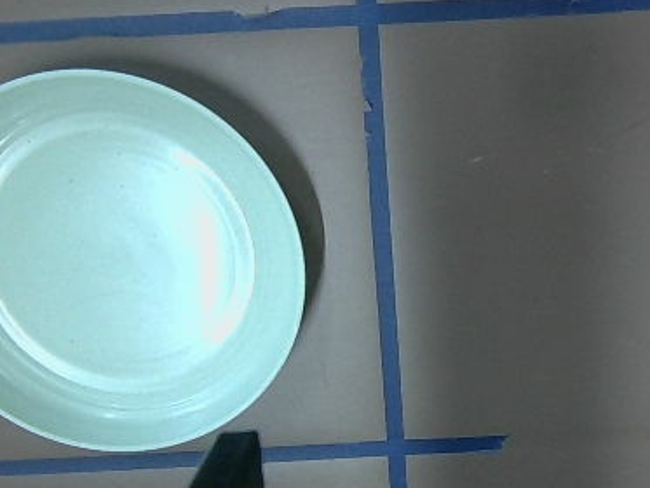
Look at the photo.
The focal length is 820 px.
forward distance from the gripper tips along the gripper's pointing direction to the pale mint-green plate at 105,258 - 25.9 cm
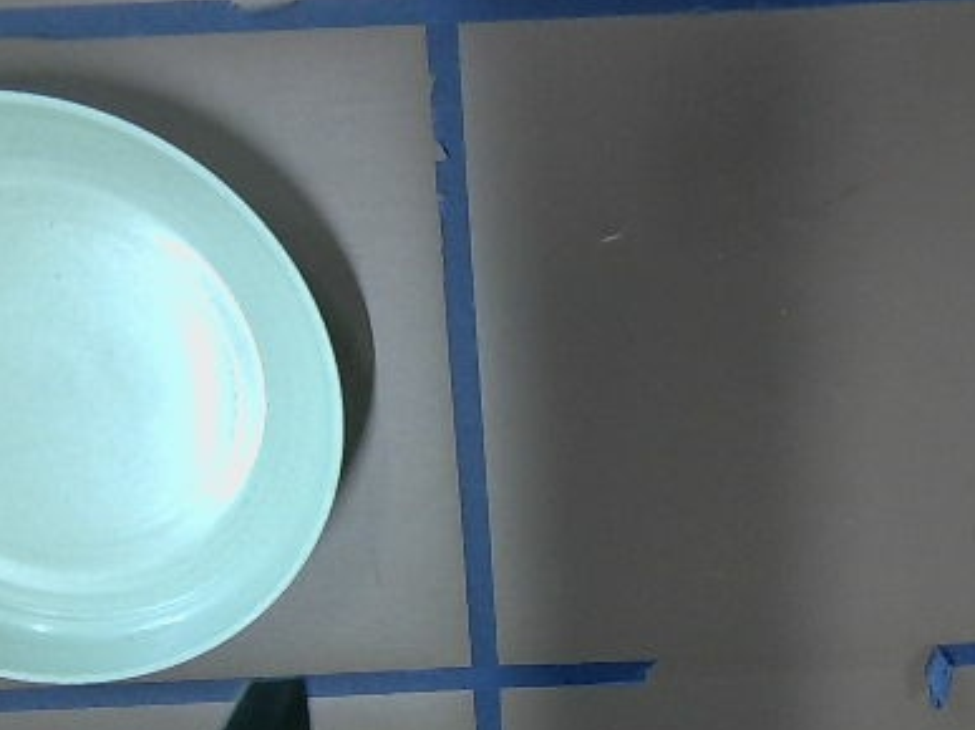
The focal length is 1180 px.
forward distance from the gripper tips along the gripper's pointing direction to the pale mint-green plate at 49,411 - 23.5 cm
